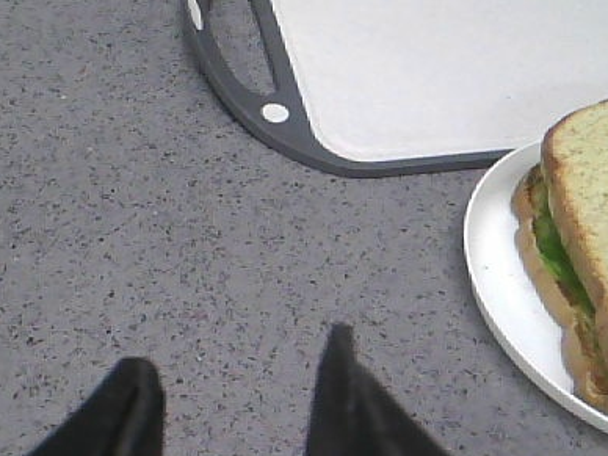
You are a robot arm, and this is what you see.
How far off is the plate @ <506, 292> from whoever took this picture? [mm] No need to be exact. Tell me briefly.
372 millimetres or so.
Now find how far pixel <102, 143> is from pixel <121, 348>. [mm] No need to be exact. Answer in a sentence.
I get 130 millimetres.
Along the optical axis, what's the offset from pixel <72, 384> to pixel <442, 52>? [mm] No need to be exact. Tell me briefly.
Close to 167 millimetres.
How far is pixel <121, 348> from where the picture was taken? [mm] No need to be exact. Answer in a sentence.
It's roughly 332 millimetres from the lens.
For this photo, is pixel <102, 143> or pixel <290, 353> closer to the camera? Answer in a sentence.
Pixel <290, 353> is closer.
